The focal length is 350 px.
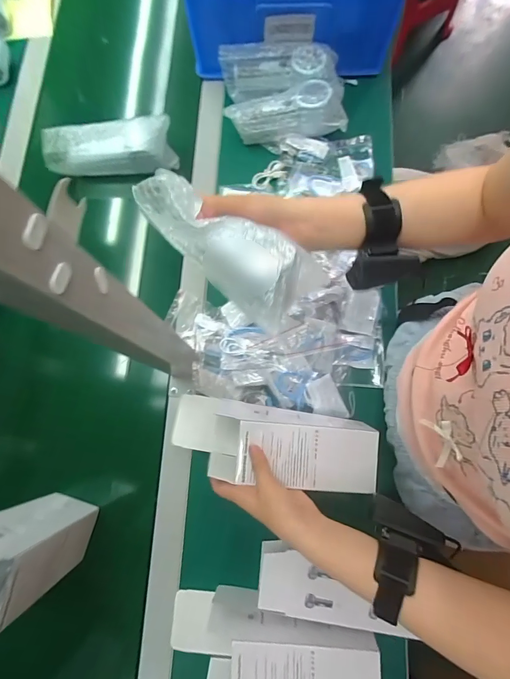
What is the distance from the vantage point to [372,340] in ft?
1.70

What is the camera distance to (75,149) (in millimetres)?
548

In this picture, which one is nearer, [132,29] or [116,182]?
[116,182]

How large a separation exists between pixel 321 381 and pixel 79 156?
0.51m

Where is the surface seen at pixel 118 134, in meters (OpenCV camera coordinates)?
(-0.219, -0.329, 0.560)

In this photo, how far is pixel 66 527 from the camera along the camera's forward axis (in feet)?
1.38

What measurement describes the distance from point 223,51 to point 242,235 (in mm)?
452

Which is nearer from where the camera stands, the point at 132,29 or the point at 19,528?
the point at 19,528

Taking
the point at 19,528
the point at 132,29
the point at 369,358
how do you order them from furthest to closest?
the point at 132,29, the point at 369,358, the point at 19,528

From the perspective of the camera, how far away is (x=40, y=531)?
394 millimetres

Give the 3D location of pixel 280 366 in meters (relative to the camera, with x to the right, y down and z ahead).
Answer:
(0.035, 0.038, 0.487)

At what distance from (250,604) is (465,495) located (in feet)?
1.00

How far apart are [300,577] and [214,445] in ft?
0.59

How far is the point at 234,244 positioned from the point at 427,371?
0.22 meters

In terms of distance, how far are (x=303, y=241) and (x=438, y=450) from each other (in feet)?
0.75

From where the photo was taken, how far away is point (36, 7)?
73.0 centimetres

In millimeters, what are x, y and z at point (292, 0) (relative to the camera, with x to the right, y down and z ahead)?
(54, -489, 503)

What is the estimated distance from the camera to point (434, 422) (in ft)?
1.01

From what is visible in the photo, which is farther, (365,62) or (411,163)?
(411,163)

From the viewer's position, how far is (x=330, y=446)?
404 millimetres

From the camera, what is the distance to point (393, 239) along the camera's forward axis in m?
0.35

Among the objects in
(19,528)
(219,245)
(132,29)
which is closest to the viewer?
(219,245)

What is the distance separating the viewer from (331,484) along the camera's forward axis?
40.0cm
